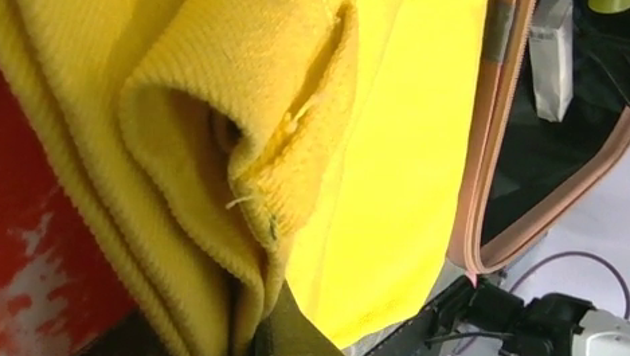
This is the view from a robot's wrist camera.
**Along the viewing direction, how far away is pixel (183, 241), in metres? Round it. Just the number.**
0.10

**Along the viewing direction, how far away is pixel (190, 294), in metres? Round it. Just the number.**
0.09

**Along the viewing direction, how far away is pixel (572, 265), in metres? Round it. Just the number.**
1.02

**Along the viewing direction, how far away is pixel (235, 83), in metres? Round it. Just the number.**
0.09

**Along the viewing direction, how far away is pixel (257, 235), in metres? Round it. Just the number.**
0.10

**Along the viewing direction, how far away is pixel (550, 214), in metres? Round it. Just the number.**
0.53

